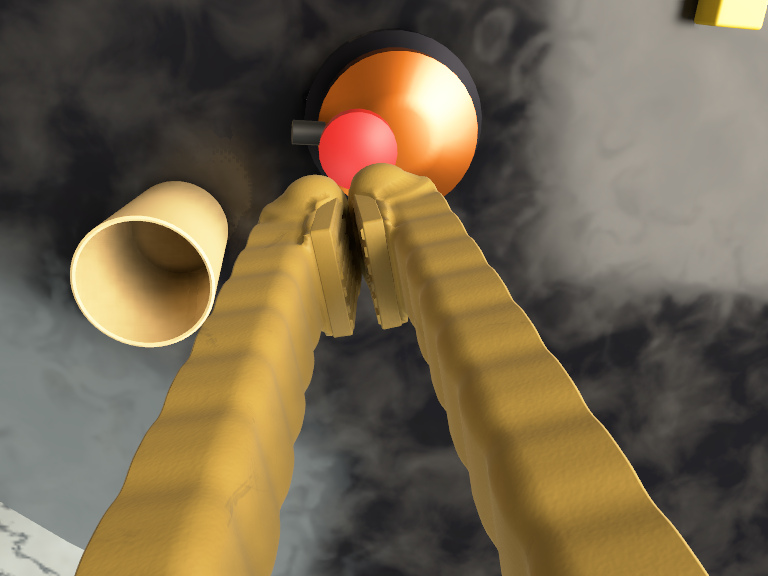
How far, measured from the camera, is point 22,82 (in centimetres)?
41.1

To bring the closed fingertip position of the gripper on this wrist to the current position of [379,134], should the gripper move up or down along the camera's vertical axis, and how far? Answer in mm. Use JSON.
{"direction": "up", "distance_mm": 53}

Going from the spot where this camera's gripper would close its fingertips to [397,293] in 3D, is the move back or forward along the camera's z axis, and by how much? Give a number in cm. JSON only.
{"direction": "back", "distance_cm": 3.0}

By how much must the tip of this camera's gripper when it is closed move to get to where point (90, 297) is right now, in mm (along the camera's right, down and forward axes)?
(-140, 21, 141)

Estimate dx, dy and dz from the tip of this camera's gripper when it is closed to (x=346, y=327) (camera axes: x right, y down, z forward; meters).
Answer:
(-0.001, 0.027, -0.027)

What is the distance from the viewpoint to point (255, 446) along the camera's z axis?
0.401ft

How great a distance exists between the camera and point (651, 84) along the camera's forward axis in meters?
0.432

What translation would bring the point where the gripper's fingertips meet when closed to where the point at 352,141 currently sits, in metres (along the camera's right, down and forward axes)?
(-0.005, -0.049, 0.096)

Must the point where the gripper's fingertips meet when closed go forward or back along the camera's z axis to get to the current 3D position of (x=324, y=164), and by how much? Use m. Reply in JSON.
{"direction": "forward", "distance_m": 0.104}

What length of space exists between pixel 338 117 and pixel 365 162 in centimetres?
2.3

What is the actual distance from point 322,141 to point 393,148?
0.032m

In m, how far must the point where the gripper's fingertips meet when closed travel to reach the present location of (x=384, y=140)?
0.111

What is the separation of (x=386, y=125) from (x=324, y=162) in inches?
1.29

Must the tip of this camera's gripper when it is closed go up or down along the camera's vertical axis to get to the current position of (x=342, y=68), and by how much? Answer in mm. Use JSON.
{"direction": "up", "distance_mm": 102}

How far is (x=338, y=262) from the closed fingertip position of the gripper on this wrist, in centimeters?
3.6

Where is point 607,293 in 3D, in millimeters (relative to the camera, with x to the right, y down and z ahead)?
(146, 4, 482)

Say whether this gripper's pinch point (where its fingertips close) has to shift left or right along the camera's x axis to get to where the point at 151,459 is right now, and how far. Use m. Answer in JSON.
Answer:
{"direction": "left", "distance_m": 0.027}

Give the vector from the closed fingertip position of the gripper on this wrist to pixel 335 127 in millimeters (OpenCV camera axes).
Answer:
(-13, -56, 97)

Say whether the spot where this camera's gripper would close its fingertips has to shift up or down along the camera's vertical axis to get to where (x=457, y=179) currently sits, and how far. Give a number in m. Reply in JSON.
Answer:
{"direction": "up", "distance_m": 0.042}

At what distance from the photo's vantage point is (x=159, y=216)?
355mm
